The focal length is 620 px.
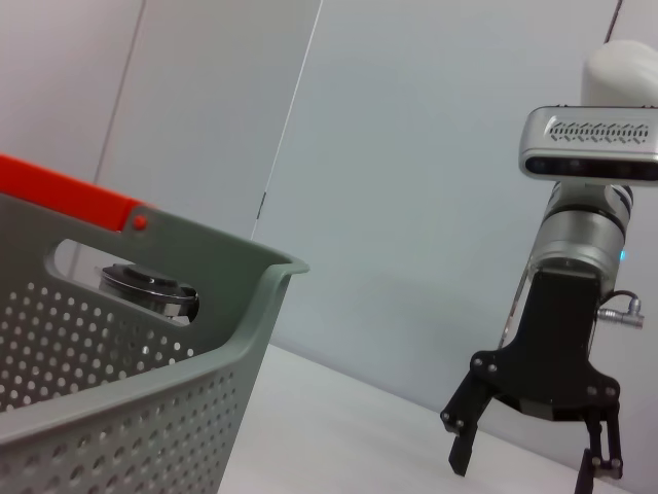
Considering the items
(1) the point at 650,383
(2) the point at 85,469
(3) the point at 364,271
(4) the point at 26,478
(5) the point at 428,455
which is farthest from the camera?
(3) the point at 364,271

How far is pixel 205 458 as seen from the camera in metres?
0.29

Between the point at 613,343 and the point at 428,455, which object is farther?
the point at 613,343

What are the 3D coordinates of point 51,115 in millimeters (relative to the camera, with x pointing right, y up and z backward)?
(-217, 109, -507)

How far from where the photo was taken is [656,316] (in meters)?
0.74

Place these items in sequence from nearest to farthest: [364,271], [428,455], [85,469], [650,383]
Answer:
[85,469]
[428,455]
[650,383]
[364,271]

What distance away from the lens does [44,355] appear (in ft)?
1.31

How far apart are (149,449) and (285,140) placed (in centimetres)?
72.6

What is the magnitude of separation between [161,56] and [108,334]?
66.8 cm

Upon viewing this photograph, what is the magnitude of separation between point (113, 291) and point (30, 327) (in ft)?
0.38

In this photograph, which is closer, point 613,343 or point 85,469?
point 85,469

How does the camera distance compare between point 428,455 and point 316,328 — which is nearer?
point 428,455

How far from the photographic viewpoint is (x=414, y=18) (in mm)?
853

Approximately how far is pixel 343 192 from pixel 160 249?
52.2 cm

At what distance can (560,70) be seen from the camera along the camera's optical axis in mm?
783

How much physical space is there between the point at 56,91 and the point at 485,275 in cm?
54.3

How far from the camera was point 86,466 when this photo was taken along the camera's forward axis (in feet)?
0.63

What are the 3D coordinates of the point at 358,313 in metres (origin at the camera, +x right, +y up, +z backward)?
(0.050, -0.086, -0.868)

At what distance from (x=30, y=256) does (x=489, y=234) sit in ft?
1.87

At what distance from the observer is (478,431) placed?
79.0 cm

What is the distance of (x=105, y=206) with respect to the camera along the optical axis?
39.6 cm

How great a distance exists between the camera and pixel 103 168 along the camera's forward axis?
22.82 inches

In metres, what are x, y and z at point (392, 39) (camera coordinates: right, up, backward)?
(0.096, 0.291, -0.863)
